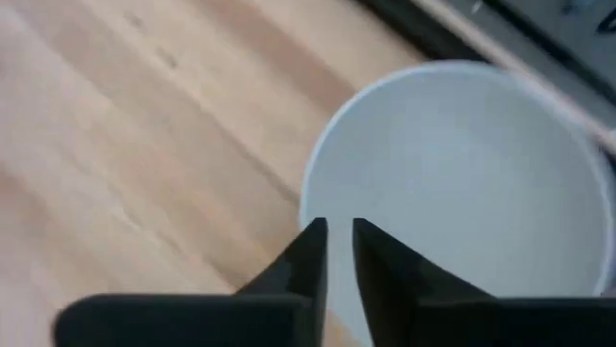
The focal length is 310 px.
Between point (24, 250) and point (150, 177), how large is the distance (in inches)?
4.13

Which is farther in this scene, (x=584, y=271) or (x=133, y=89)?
(x=133, y=89)

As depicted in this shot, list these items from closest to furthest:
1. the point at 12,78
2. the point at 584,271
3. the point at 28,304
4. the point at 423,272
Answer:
the point at 423,272, the point at 584,271, the point at 28,304, the point at 12,78

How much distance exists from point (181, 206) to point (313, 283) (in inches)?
7.38

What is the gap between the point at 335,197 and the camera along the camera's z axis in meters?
0.160

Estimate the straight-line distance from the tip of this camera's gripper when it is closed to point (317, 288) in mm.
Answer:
49

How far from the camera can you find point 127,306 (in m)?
0.034

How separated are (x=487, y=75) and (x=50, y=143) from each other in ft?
0.971

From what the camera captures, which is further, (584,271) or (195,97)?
(195,97)

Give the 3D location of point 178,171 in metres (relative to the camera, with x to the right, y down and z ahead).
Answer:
(-0.096, -0.004, 0.227)

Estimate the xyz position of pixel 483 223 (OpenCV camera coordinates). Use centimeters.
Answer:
(9.8, 2.6, 17.4)

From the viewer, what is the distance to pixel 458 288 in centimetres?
6.0

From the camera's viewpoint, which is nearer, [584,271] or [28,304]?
[584,271]

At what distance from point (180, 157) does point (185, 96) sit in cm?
4.6

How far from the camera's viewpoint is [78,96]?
0.236 metres

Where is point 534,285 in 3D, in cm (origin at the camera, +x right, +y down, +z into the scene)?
(11.1, 5.4, 15.3)

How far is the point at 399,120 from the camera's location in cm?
16.6

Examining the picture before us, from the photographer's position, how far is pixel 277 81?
23.2 centimetres

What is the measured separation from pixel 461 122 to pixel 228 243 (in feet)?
0.547

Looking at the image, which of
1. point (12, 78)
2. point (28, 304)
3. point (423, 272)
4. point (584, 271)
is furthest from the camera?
point (12, 78)

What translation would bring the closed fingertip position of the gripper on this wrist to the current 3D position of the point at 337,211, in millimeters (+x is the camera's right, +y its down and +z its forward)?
(4, 0, 52)

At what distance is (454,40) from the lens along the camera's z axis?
22.3cm

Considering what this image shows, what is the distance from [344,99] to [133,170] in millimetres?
163

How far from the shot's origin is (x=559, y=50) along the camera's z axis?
8.89 inches

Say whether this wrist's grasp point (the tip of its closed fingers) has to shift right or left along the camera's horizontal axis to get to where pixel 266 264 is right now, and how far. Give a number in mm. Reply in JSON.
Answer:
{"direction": "left", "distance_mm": 41}

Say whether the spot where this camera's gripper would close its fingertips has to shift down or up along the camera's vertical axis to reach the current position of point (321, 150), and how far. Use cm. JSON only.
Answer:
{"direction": "up", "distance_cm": 3.1}

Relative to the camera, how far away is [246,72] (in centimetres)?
23.4
